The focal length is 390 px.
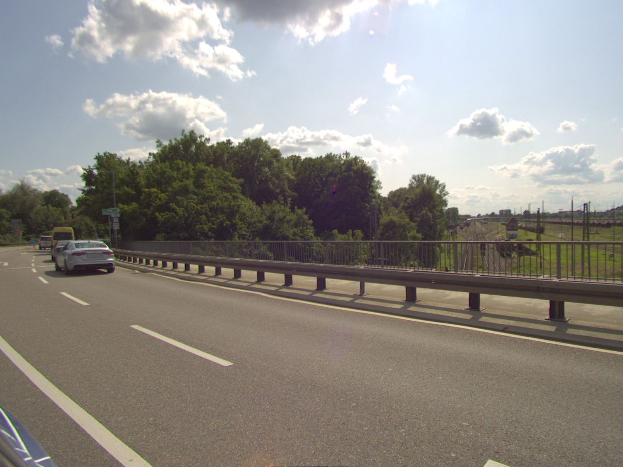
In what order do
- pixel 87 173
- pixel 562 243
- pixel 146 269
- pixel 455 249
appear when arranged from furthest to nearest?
pixel 87 173 > pixel 146 269 > pixel 455 249 > pixel 562 243

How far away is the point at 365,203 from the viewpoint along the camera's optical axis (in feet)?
220

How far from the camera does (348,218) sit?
212ft

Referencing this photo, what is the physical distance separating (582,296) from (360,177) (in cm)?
6302

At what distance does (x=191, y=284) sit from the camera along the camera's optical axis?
12.6 metres

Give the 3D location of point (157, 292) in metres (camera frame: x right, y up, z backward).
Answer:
(-4.31, -1.62, -10.99)

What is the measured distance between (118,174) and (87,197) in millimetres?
13439

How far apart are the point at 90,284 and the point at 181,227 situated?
23.7 m

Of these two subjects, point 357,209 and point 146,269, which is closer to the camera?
point 146,269

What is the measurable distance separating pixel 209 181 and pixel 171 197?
8559 mm

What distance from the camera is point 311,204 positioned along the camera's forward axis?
7163 centimetres

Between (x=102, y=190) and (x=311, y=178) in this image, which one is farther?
(x=311, y=178)

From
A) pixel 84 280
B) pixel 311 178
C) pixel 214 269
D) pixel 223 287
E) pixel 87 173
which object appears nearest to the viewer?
pixel 223 287

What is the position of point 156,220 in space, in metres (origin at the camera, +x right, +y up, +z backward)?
(-16.17, 1.38, -40.96)

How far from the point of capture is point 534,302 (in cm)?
711

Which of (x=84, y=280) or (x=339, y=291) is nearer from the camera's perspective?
(x=339, y=291)

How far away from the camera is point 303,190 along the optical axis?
234ft

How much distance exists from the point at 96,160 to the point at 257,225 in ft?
95.4

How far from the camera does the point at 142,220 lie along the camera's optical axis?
37.9 m

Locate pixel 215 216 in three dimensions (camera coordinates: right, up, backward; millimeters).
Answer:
(-10326, 1781, -42312)

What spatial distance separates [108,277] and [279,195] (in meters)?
49.4

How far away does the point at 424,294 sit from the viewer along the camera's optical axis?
8552 mm

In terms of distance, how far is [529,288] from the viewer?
20.1ft
